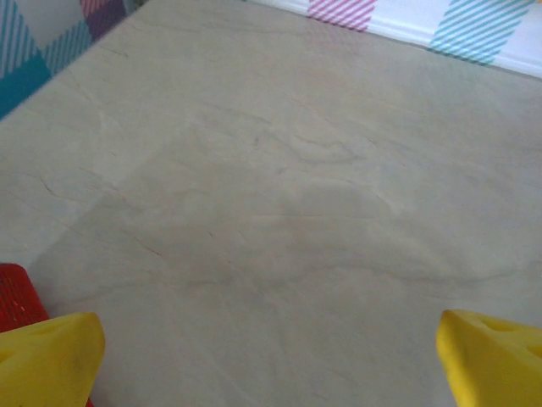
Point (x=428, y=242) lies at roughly 0.275 meters from the camera.
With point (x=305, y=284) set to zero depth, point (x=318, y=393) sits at -0.039 meters.
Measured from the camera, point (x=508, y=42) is 0.421 meters away.
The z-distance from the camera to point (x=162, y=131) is 0.314 meters.
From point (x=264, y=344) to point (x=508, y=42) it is 0.476 meters.
